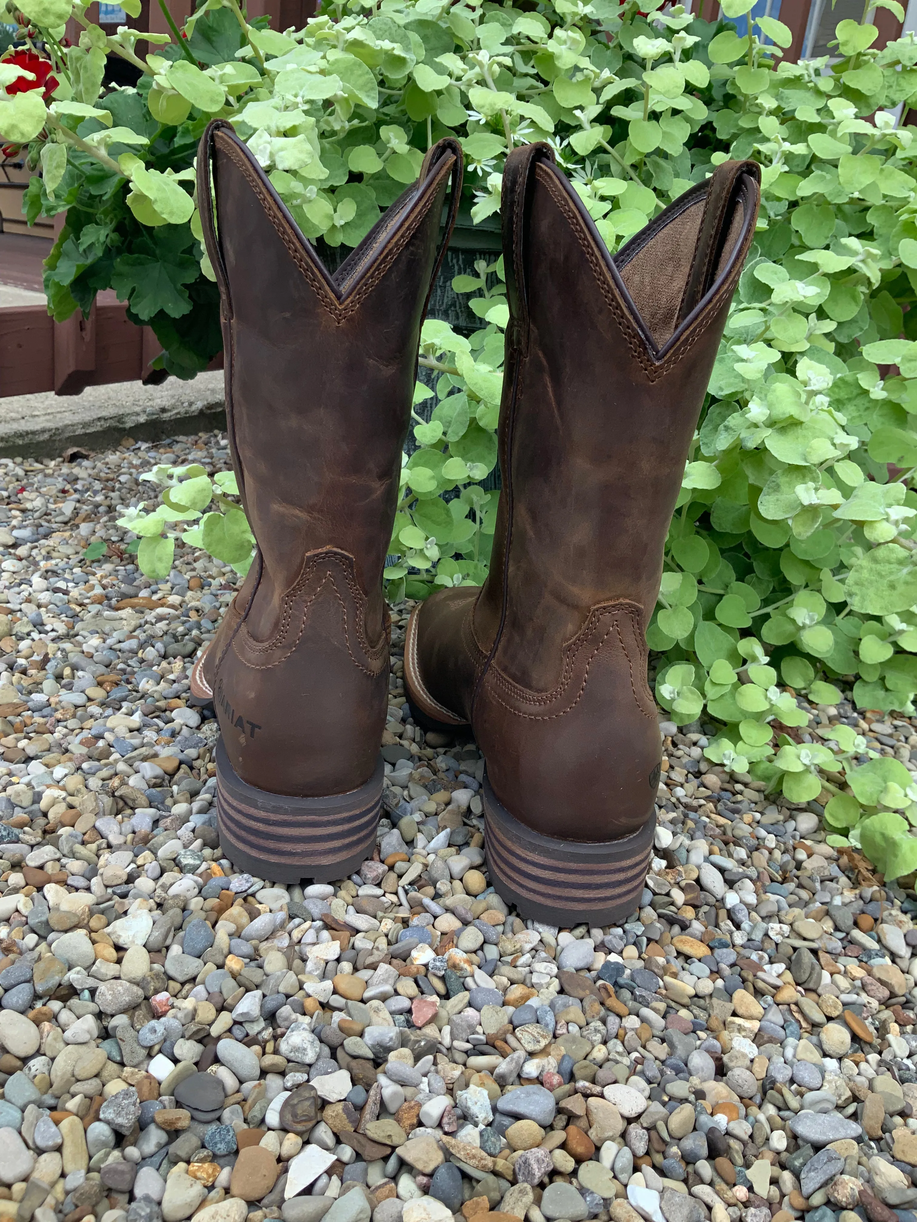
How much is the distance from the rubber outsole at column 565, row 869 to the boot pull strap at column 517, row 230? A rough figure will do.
About 28 cm.
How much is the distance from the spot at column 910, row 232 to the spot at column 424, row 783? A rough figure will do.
About 44 cm.
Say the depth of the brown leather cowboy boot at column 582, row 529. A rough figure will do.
About 55 cm.
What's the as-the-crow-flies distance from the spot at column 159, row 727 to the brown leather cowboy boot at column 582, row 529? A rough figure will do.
About 29 cm.
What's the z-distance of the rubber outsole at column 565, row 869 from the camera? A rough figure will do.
About 57 cm.
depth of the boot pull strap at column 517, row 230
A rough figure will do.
About 53 cm.
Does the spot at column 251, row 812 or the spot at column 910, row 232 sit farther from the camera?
The spot at column 910, row 232.
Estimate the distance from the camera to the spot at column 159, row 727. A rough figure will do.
About 71 cm.
